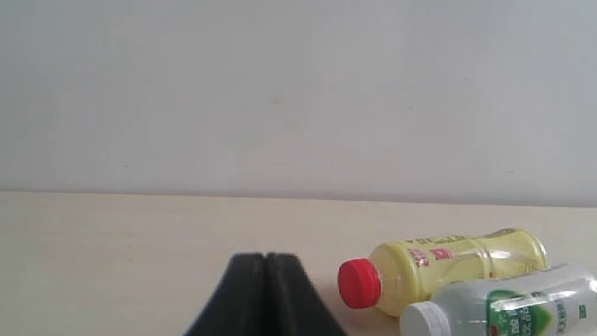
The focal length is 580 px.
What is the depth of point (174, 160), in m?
0.70
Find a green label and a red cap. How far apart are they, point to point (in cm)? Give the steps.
Green label: at (517, 316), depth ≈ 44.7 cm
Red cap: at (358, 283), depth ≈ 49.1 cm
Difference in the image plane ≈ 11.4 cm
Depth difference = 49.1 − 44.7 = 4.4 cm
Total distance = √(difference in the image plane² + depth difference²) = √(11.4² + 4.4²) = 12.2 cm
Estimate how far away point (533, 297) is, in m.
0.46
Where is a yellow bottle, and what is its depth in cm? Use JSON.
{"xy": [401, 275], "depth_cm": 48.9}
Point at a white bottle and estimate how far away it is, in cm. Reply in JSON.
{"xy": [477, 322], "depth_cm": 43.6}
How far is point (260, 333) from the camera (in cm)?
9.5
